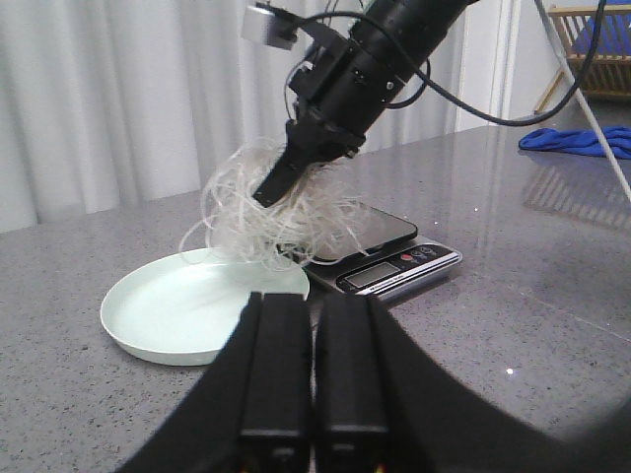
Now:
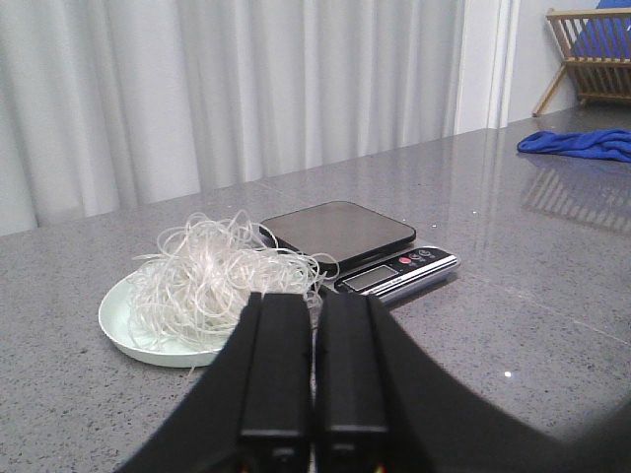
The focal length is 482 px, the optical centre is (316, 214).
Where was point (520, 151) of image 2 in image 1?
[521, 148]
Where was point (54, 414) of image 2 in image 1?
[56, 410]
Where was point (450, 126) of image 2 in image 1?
[451, 123]
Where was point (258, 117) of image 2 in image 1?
[259, 114]
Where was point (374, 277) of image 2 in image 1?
[375, 274]
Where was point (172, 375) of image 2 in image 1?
[173, 372]
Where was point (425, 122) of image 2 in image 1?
[426, 119]
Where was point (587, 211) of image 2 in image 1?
[588, 208]
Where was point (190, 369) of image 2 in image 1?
[191, 367]
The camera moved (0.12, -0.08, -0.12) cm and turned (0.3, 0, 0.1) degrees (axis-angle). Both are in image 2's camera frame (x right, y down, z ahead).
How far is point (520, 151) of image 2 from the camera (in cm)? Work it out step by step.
Match in image 1: (521, 148)
Lens distortion: small
With the camera's turn undone = (521, 148) rotated by (-0.3, 0, -0.1) degrees = (521, 150)
Disparity in x = 521 - 520 = 1 px, too small to triangulate
Estimated depth ≈ 100.5 cm
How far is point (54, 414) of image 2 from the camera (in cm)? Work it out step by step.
Match in image 1: (56, 410)
Lens distortion: small
With the camera's turn undone = (56, 410) rotated by (-0.3, 0, -0.1) degrees = (56, 413)
Disparity in x = 56 - 54 = 2 px, too small to triangulate
Estimated depth ≈ 33.8 cm
